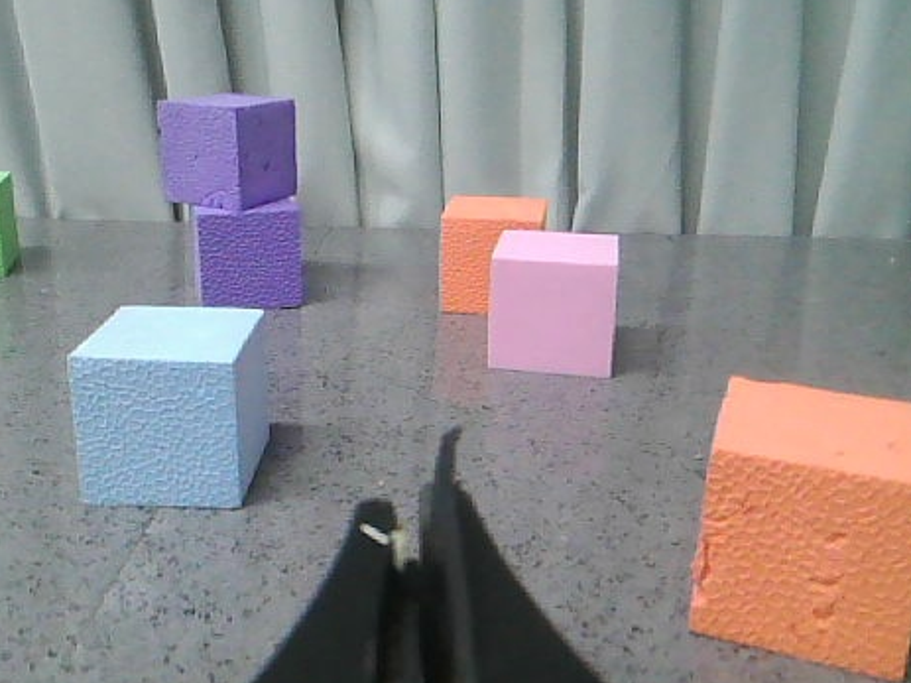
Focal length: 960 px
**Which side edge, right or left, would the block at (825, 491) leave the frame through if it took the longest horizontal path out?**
left

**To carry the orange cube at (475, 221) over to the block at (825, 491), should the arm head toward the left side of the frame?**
no

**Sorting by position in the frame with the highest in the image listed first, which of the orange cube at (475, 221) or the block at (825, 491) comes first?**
the orange cube

